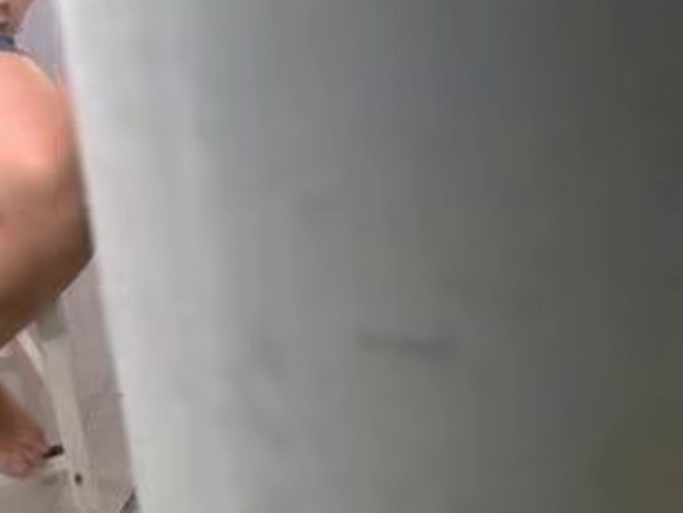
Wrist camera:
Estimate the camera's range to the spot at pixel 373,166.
roughly 51 mm
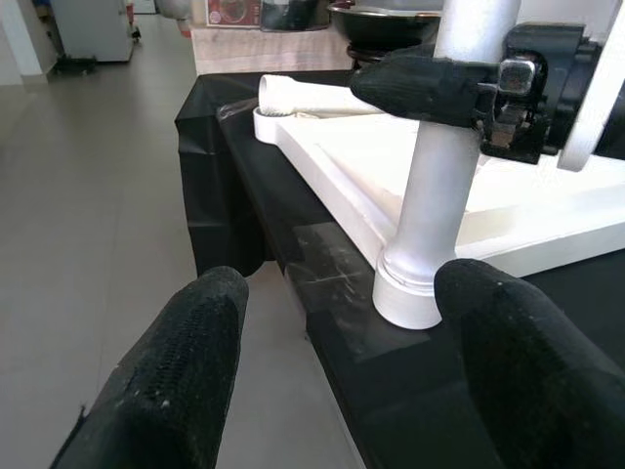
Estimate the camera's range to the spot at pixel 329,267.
roughly 307 mm
